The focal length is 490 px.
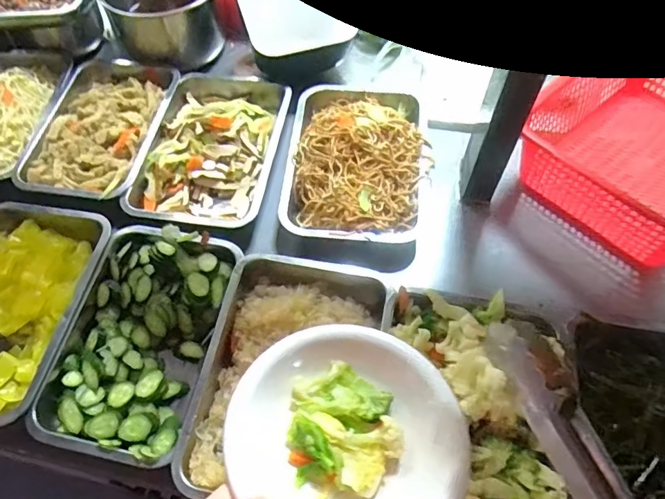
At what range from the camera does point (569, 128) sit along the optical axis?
0.803 meters

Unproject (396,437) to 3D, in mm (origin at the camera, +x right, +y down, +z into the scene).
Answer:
(56, 170, 437)

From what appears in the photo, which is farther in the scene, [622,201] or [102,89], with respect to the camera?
[102,89]

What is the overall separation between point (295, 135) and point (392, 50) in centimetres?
26.1

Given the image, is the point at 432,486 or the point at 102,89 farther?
the point at 102,89

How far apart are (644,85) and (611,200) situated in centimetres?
31.3

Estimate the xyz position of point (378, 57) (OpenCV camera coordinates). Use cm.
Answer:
(7.5, -32.7, 87.5)

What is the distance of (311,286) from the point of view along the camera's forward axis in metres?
0.635

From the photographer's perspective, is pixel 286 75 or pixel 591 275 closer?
pixel 591 275

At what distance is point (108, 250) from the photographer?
0.636 m

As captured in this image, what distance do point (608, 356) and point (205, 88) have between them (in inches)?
27.44

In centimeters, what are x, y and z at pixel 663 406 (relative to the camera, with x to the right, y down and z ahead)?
(34.6, 16.8, 54.6)

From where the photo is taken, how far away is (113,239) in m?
0.643

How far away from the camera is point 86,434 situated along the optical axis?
0.507 meters

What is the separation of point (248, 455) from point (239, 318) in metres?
0.193

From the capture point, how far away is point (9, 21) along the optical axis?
2.633 ft

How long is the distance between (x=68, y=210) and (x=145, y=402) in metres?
0.326

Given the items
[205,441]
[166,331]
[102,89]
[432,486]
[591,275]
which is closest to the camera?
[432,486]

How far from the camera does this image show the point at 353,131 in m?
0.701

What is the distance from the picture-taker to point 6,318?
1.968ft

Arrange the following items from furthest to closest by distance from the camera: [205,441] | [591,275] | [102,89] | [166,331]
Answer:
[102,89], [591,275], [166,331], [205,441]

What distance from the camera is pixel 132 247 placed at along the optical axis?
0.640 m

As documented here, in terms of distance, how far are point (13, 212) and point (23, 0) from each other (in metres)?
0.413
